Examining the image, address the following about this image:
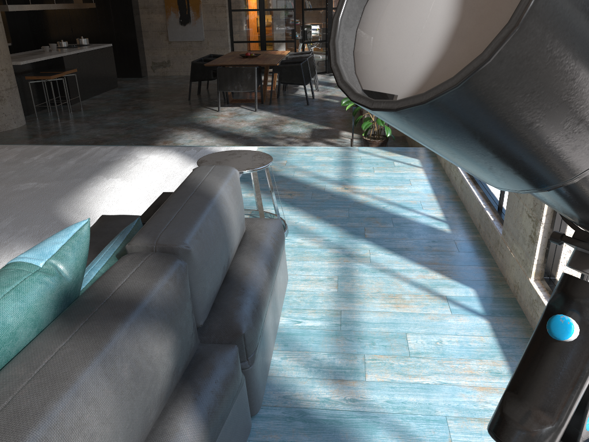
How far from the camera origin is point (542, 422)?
0.46 metres

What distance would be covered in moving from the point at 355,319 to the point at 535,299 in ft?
2.58

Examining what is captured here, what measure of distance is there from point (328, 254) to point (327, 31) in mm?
11091

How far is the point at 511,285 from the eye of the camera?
254cm

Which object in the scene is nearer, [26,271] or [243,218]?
[26,271]

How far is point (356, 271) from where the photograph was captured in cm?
274

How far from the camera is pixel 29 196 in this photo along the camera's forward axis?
12.7 feet

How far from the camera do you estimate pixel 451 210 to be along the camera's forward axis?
3.49m

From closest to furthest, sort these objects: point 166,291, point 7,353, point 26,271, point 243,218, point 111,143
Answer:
point 7,353 → point 26,271 → point 166,291 → point 243,218 → point 111,143

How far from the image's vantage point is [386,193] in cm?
383

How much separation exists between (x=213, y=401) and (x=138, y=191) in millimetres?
2813

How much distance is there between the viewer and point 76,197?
151 inches

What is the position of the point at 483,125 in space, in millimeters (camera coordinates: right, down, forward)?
(89, -45, 239)

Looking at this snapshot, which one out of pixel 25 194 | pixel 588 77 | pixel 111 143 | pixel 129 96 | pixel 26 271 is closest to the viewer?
pixel 588 77

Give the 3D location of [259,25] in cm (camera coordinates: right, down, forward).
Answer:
(-90, -496, 1297)

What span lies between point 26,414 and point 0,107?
8.25m

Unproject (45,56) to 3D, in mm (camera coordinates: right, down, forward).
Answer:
(-4367, -2876, 8934)

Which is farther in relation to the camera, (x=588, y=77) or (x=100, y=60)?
(x=100, y=60)

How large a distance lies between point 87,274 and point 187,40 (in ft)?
41.3

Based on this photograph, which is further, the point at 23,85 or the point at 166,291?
the point at 23,85

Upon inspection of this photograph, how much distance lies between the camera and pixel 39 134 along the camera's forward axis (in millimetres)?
7682

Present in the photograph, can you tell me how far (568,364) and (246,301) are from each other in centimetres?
143

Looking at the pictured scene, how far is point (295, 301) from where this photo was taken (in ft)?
8.14
